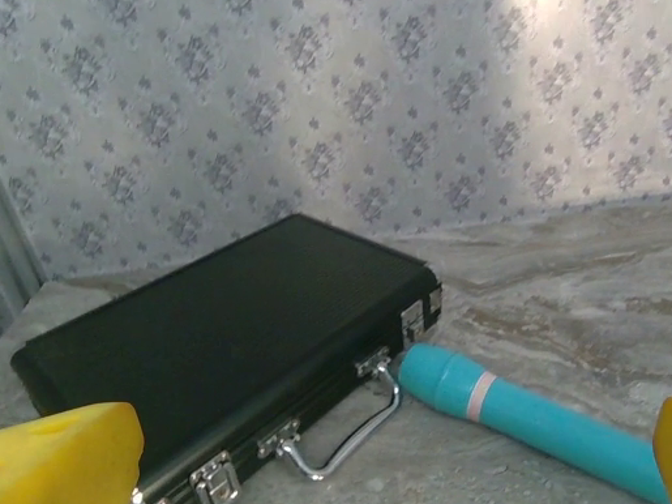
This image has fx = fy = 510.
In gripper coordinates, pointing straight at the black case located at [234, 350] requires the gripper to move down.
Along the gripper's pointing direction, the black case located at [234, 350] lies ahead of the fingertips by 234 mm.
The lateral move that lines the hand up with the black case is 117 mm to the left.
